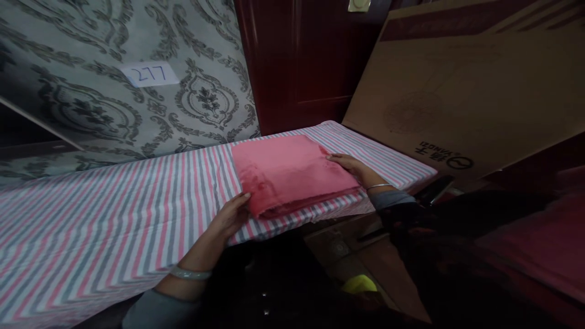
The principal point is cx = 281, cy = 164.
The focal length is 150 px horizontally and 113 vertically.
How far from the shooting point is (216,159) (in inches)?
23.18

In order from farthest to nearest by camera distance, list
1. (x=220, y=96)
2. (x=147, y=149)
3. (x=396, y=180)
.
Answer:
(x=147, y=149) → (x=220, y=96) → (x=396, y=180)

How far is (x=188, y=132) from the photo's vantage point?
63.0 centimetres

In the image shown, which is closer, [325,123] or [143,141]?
[143,141]

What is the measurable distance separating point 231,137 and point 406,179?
0.739m

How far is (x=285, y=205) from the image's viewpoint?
32.7cm

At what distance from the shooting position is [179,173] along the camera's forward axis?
1.754 feet

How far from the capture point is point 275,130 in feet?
2.514

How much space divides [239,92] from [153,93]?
0.281 meters

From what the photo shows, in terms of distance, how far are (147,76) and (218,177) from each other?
451mm

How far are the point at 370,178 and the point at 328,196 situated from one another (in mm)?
121

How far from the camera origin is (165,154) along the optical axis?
670 mm

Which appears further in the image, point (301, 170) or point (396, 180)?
point (396, 180)

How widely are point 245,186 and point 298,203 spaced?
0.494 ft

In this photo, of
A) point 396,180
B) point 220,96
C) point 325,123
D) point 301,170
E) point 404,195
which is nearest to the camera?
point 404,195

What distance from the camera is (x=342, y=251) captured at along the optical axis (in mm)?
922

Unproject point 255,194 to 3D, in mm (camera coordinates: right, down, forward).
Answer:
(-62, 93, 345)

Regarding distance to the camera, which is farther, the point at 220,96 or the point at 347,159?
the point at 220,96

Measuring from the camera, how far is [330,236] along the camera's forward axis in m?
0.973

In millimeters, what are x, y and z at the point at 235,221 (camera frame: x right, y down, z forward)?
(-100, 162, 318)

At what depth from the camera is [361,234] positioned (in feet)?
3.240

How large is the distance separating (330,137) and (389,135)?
0.236m

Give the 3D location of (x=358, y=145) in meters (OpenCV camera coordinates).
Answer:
(0.343, -0.111, 0.655)
